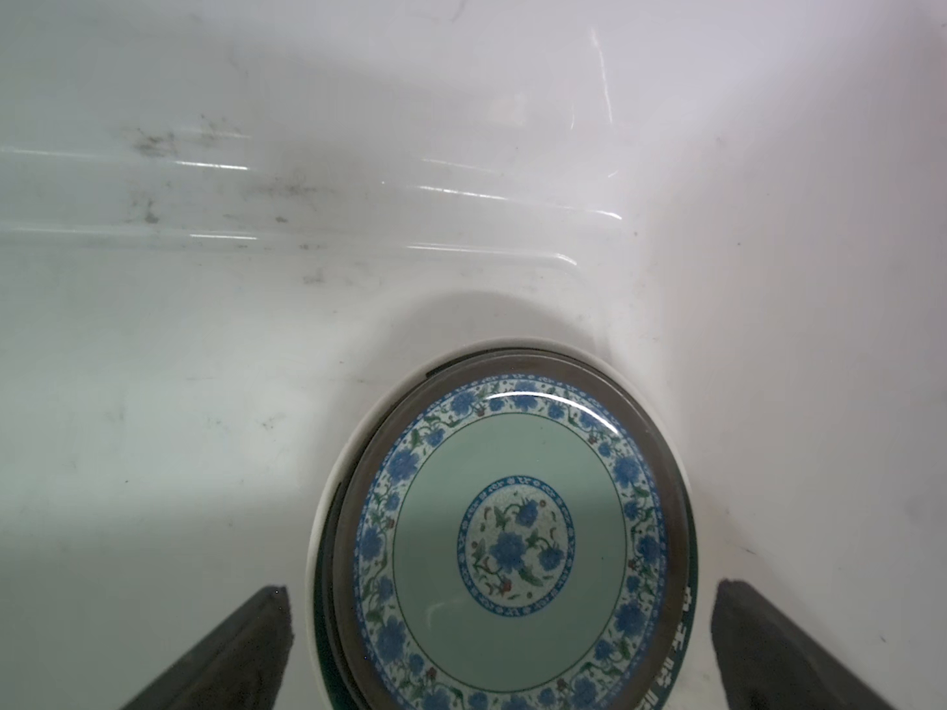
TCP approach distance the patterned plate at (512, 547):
0.071 m
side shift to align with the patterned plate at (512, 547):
0.002 m right
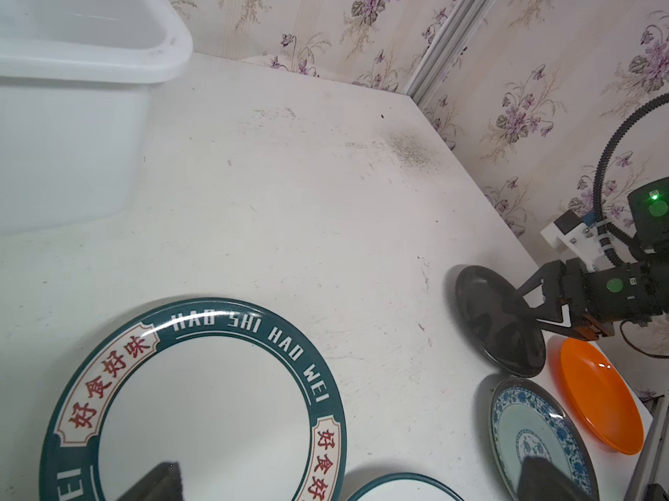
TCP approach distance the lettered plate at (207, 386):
0.125 m
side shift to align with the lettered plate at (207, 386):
0.104 m left
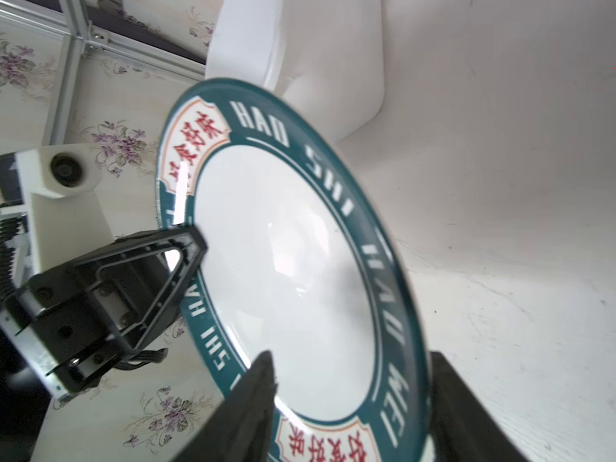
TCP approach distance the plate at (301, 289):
0.045 m
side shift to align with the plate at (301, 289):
0.021 m left
